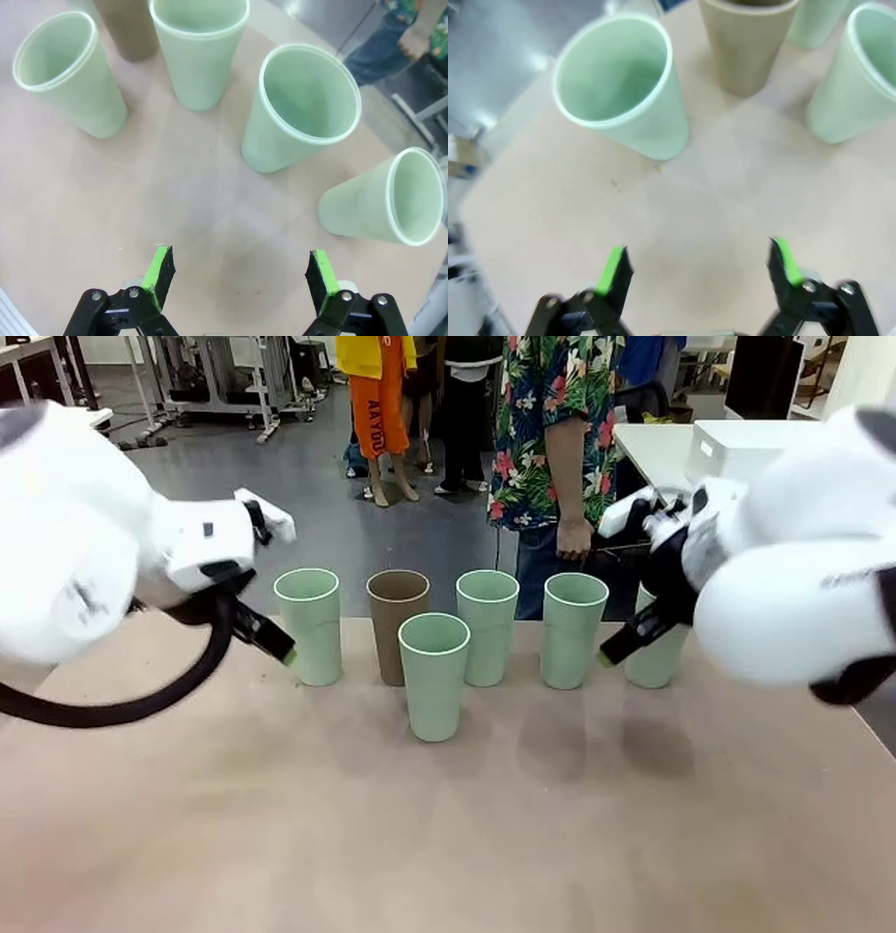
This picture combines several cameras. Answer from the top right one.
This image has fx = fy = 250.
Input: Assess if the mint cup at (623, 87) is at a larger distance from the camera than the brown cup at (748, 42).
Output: Yep
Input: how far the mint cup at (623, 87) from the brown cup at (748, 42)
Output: Estimated: 0.124 m.
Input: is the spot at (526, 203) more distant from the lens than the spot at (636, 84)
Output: Yep
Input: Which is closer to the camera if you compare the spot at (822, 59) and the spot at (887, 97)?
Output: The spot at (887, 97) is closer.
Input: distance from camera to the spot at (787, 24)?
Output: It's roughly 0.162 m from the lens.
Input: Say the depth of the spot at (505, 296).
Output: The spot at (505, 296) sits about 0.327 m away.
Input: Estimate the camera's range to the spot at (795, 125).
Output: Looks like 0.284 m.
